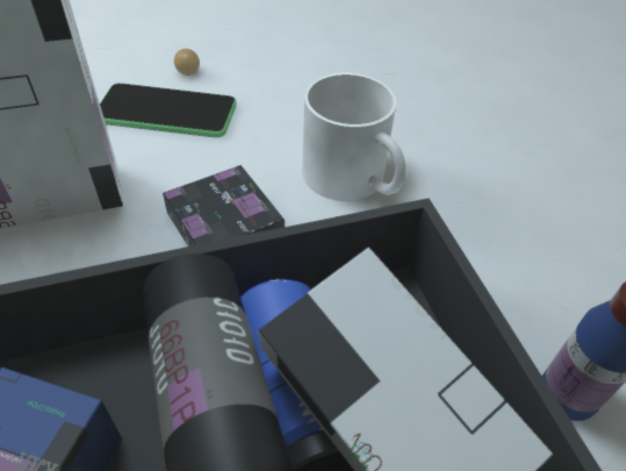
Depth of the box seen at <221, 207> from the viewer (mm)?
Answer:
approximately 494mm
Would you say the bottle seen at <607, 348> lies more than 700mm from where the camera is? True or false?
Answer:
false
I want to know how far pixel <343, 370> is from the camera. In mm, please.
Answer:
approximately 293mm
Find out if pixel <256, 311> is farther than 800mm from the camera
True or false?
Answer:
false
How far does pixel <349, 56> lie from the point of view of this shot (mm)?
Answer:
approximately 721mm
How much more distant than pixel <115, 364> is pixel <381, 107> (mm)?
Answer:
approximately 123mm
